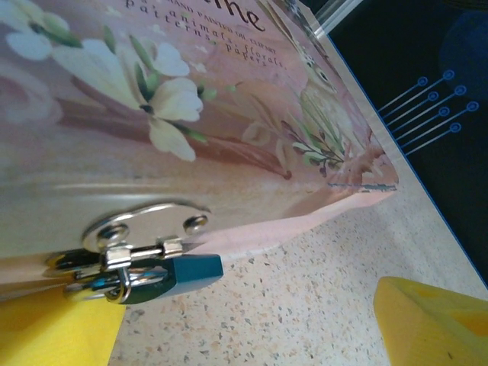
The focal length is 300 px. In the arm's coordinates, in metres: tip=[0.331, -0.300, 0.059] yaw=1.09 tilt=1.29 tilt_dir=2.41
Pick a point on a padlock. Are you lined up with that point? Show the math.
Padlock: at (164, 276)
Going straight down, the gripper lands at: (170, 325)
Error right in the picture ≈ -0.029 m
Error up in the picture ≈ -0.004 m
Picture right, in the arm's axes = (cos(yaw), sin(yaw)) = (cos(1.09), sin(1.09)) = (0.462, 0.887)
Picture up, in the arm's axes = (-sin(yaw), cos(yaw)) = (-0.887, 0.462)
Move = error right × picture right + error up × picture up = -0.029 × (0.462, 0.887) + (-0.004) × (-0.887, 0.462) = (-0.010, -0.028) m
Goal = tip + move = (0.331, -0.300) + (-0.010, -0.028) = (0.321, -0.328) m
Length of the move = √((-0.010)² + (-0.028)²) = 0.030 m
Lined up (within 0.02 m)? 0.030 ≥ 0.02, so no
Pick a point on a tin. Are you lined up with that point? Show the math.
Tin: at (228, 114)
Going straight down, the gripper lands at: (170, 325)
Error right in the picture ≈ -0.035 m, after correcting for the viewing angle (in raw pixels, the point is right of the landing spot)
Error up in the picture ≈ 0.028 m
Picture right, in the arm's axes = (cos(yaw), sin(yaw)) = (cos(1.09), sin(1.09)) = (0.462, 0.887)
Picture up, in the arm's axes = (-sin(yaw), cos(yaw)) = (-0.887, 0.462)
Move = error right × picture right + error up × picture up = -0.035 × (0.462, 0.887) + 0.028 × (-0.887, 0.462) = (-0.041, -0.018) m
Goal = tip + move = (0.331, -0.300) + (-0.041, -0.018) = (0.290, -0.318) m
Length of the move = √((-0.041)² + (-0.018)²) = 0.045 m
Lined up (within 0.02 m)? 0.045 ≥ 0.02, so no
